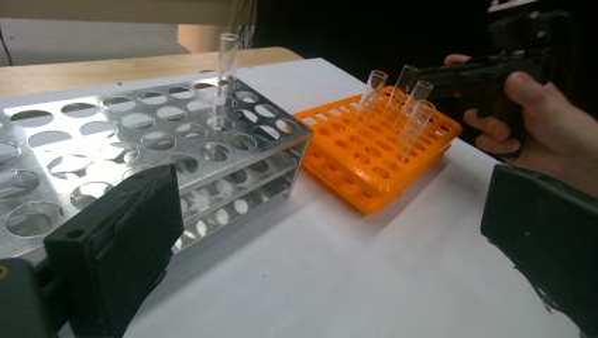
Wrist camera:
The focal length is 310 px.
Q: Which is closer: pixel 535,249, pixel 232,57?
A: pixel 535,249
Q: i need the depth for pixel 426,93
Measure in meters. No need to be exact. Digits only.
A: 0.29
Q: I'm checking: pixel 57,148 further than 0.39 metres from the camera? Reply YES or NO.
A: NO
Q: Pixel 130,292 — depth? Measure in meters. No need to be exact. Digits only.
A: 0.07
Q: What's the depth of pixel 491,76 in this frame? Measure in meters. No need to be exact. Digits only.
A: 0.28
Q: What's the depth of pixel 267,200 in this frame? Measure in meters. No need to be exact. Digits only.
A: 0.26
